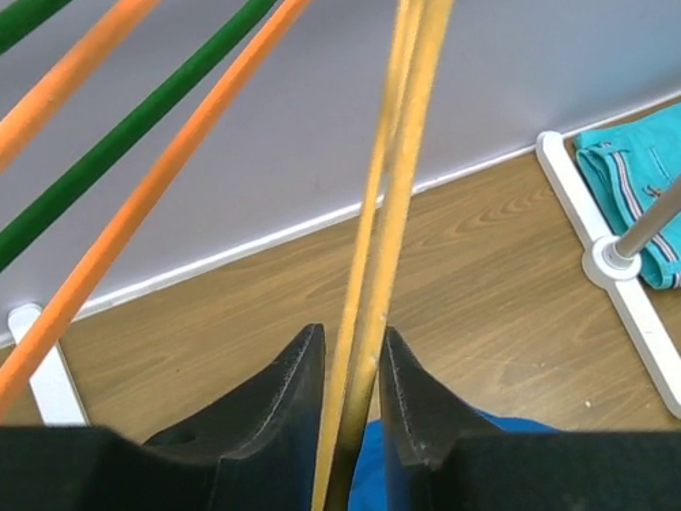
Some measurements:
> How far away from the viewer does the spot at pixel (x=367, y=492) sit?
18.0 in
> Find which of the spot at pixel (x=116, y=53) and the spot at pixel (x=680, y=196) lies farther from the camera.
the spot at pixel (x=680, y=196)
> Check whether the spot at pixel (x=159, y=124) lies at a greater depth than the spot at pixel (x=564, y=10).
no
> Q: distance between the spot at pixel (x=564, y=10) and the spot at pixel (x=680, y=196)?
8.1 in
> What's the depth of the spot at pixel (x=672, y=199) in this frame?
18.4 in
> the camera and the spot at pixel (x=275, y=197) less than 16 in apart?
no
